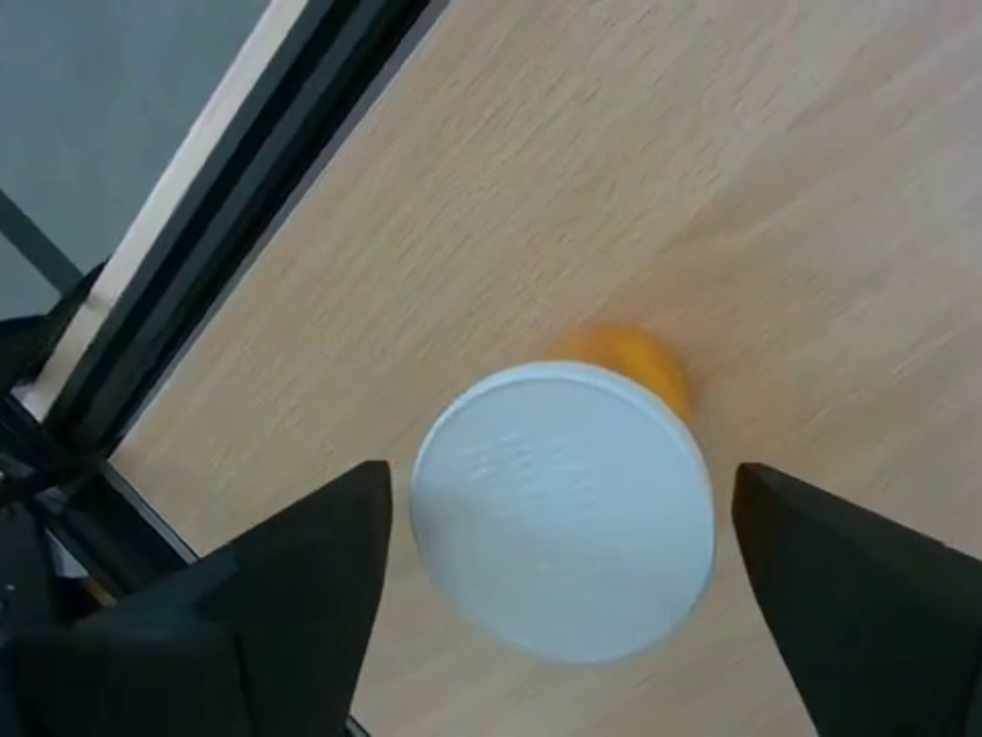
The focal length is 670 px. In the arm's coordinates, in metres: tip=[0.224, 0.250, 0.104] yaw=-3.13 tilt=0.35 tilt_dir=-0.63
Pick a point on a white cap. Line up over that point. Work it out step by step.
White cap: pixel (559, 537)
Where the gripper would land: (566, 490)
Error right in the picture ≈ 0.002 m
Error up in the picture ≈ -0.001 m
Picture right, in the arm's axes = (cos(yaw), sin(yaw)) = (cos(-3.13), sin(-3.13)) = (-1.000, -0.012)
Picture up, in the arm's axes = (-sin(yaw), cos(yaw)) = (0.012, -1.000)
Move = error right × picture right + error up × picture up = 0.002 × (-1.000, -0.012) + (-0.001) × (0.012, -1.000) = (-0.002, 0.001) m
New position = tip + move = (0.224, 0.250) + (-0.002, 0.001) = (0.222, 0.251) m
Length of the move = √((-0.002)² + 0.001²) = 0.002 m
Lined up already (within 0.02 m)? 0.002 < 0.02, so yes
